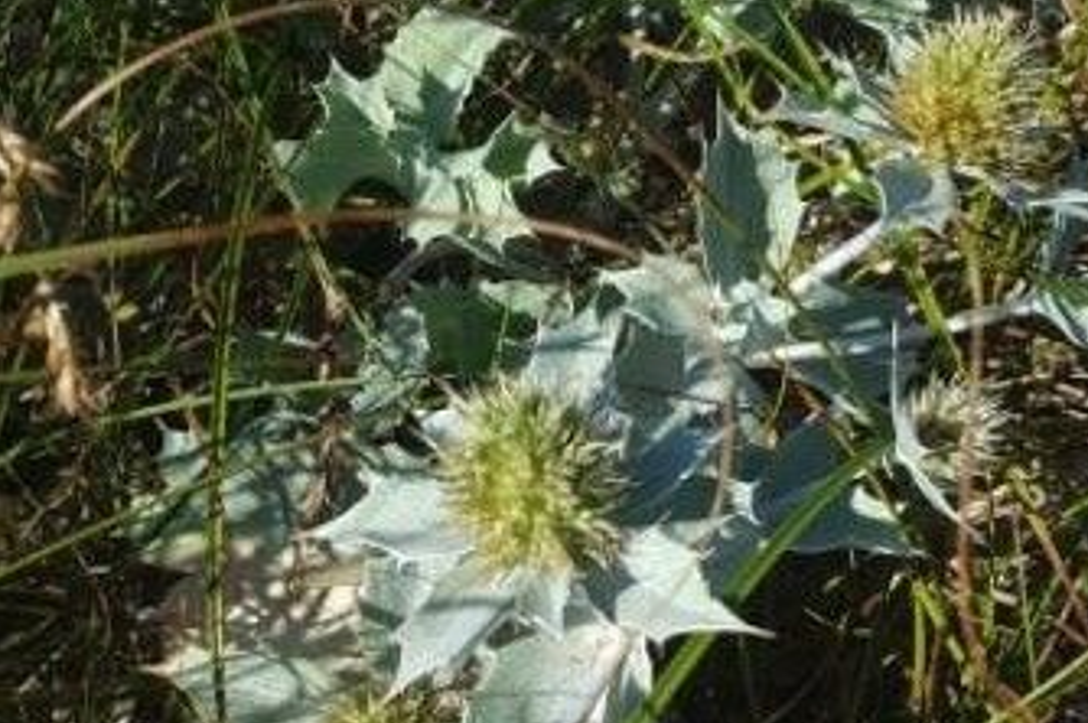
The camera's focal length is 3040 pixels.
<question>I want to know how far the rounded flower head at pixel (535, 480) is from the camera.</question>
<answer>59.6 cm.</answer>
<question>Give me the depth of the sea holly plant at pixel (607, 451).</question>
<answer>60.8 cm.</answer>
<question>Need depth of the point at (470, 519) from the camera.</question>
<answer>60.0 cm.</answer>
